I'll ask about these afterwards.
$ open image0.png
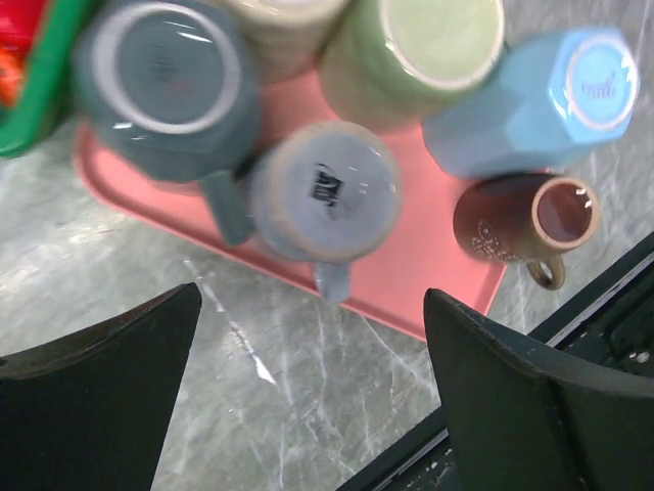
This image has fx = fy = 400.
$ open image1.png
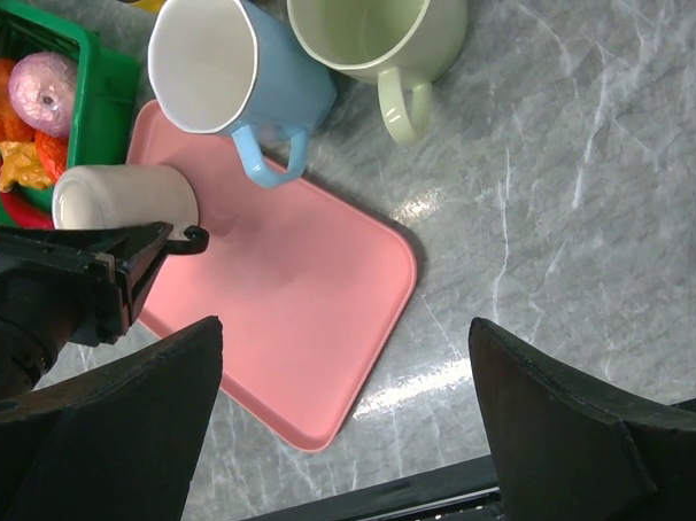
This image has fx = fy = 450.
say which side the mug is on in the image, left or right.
Left
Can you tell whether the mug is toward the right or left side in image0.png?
Right
